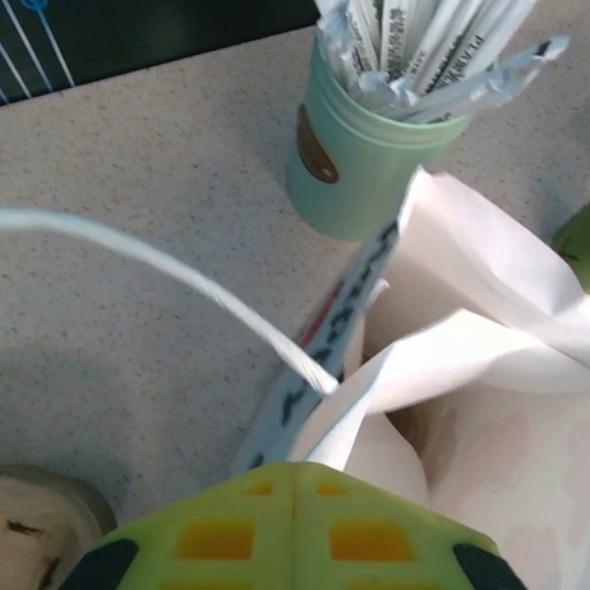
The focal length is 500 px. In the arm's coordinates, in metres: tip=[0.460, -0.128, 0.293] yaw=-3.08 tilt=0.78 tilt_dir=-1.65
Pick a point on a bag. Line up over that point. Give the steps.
Bag: at (479, 359)
Going straight down, the gripper lands at: (244, 465)
Error right in the image ~ 0.069 m
Error up in the image ~ 0.037 m
Image right, in the arm's axes = (cos(yaw), sin(yaw)) = (cos(-3.08), sin(-3.08)) = (-0.998, -0.062)
Image up, in the arm's axes = (-sin(yaw), cos(yaw)) = (0.062, -0.998)
Move = error right * image right + error up * image up = 0.069 * (-0.998, -0.062) + 0.037 * (0.062, -0.998) = (-0.067, -0.041) m
Goal = tip + move = (0.460, -0.128) + (-0.067, -0.041) = (0.393, -0.169) m
Length of the move = sqrt((-0.067)**2 + (-0.041)**2) = 0.079 m
Already lined up (within 0.02 m)? 0.079 >= 0.02, so no
